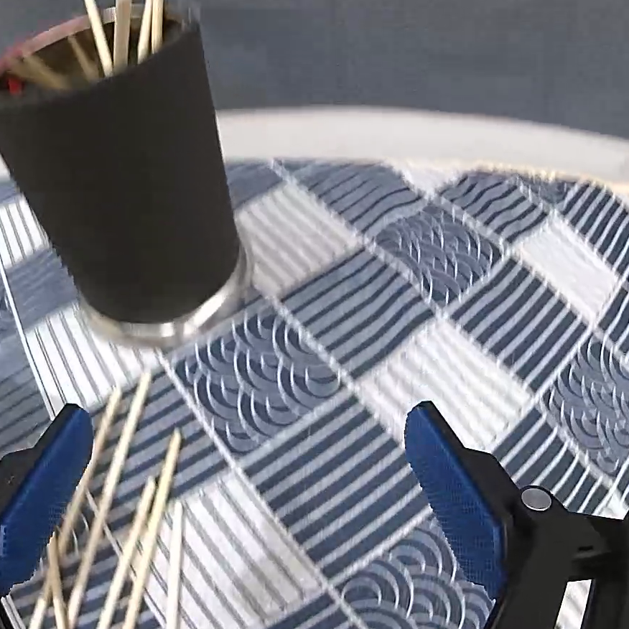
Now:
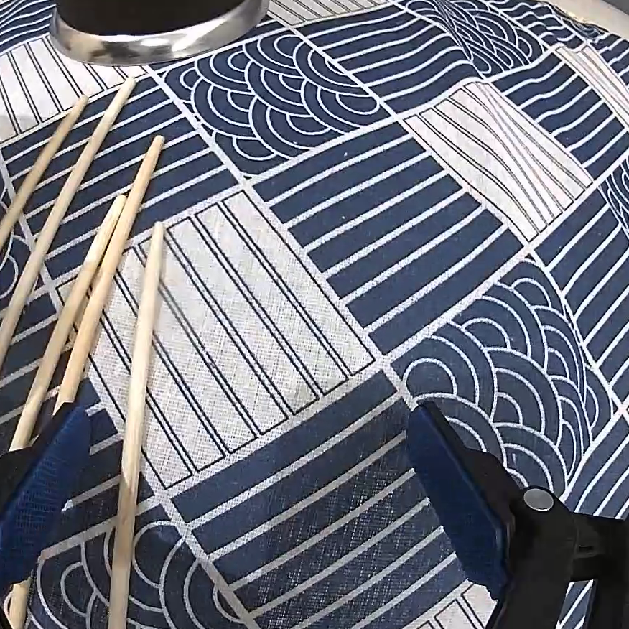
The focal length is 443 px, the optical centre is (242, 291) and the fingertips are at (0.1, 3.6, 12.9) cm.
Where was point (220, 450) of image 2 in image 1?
out of view
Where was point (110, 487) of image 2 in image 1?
out of view
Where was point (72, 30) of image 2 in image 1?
[96, 312]
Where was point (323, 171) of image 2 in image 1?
[292, 448]
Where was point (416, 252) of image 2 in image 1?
[358, 505]
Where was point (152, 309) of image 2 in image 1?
[179, 556]
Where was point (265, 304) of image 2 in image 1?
[250, 553]
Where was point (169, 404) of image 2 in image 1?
[193, 614]
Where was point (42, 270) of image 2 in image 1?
[105, 527]
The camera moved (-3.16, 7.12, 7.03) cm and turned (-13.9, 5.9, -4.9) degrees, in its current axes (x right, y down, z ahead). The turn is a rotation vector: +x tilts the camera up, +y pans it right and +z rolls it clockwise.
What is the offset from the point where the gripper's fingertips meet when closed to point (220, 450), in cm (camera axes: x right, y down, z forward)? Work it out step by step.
Match in image 1: out of view, so can't triangulate
Depth ≈ 11.7 cm
Right of the camera ≈ -0.6 cm
Down from the camera ≈ 4.4 cm
From the fingertips = (right, down, depth) − fingertips = (-0.6, 4.4, 11.7) − (0.1, 3.6, 12.9) = (-0.7, 0.8, -1.2) cm
Between the fingers? yes
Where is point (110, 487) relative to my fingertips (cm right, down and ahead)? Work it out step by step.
Match in image 1: out of view, so can't triangulate
Depth ≈ 11.1 cm
Right of the camera ≈ -3.7 cm
Down from the camera ≈ 5.5 cm
From the fingertips = (right, down, depth) − fingertips = (-3.7, 5.5, 11.1) − (0.1, 3.6, 12.9) = (-3.8, 1.9, -1.8) cm
Between the fingers? maybe
